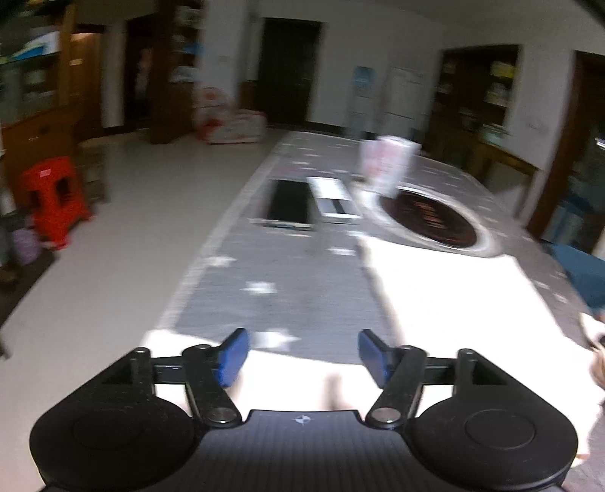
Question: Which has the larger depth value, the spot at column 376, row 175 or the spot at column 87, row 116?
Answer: spot at column 87, row 116

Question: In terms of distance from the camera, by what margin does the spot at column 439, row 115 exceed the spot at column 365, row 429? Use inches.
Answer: 144.3

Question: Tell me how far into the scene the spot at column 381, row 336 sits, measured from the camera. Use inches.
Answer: 10.0

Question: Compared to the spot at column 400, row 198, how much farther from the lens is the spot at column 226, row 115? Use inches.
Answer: 102.8

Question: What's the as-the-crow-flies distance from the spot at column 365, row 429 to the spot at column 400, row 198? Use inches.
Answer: 22.7

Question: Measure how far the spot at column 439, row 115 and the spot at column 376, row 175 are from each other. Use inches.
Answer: 173.6

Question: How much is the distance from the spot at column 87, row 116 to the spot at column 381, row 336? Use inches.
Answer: 183.9

